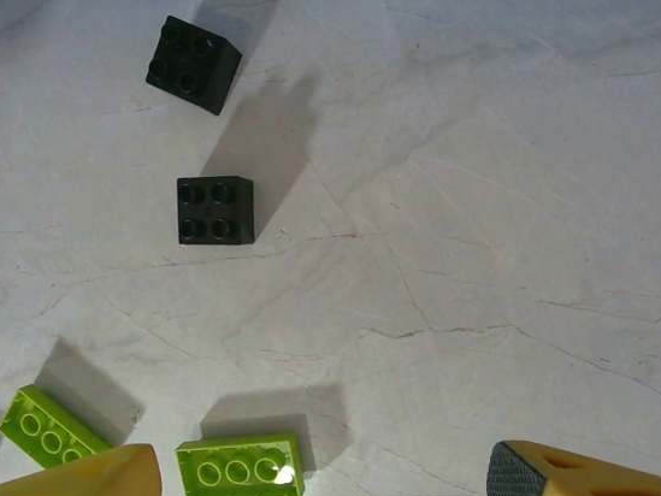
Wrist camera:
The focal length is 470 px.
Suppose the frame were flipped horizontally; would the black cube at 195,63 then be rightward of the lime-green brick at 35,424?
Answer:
no
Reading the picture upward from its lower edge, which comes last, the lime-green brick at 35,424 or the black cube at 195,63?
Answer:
the black cube
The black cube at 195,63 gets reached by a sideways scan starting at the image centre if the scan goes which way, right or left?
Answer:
left
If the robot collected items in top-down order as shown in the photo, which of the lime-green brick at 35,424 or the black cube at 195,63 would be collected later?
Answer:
the lime-green brick
